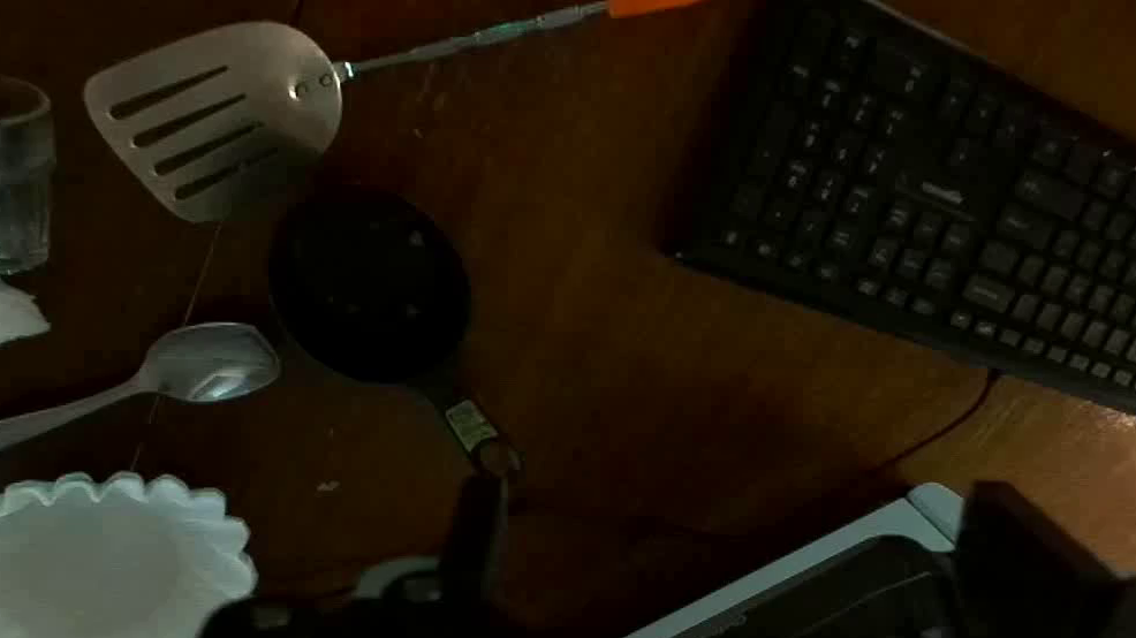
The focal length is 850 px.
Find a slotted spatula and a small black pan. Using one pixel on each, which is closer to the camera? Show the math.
Slotted spatula: pixel (218, 111), depth: about 33.7 cm
Small black pan: pixel (371, 289), depth: about 39.1 cm
Depths: 33.7 < 39.1
Answer: slotted spatula
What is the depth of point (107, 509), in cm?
39.0
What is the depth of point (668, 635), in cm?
50.0
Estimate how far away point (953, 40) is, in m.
0.40
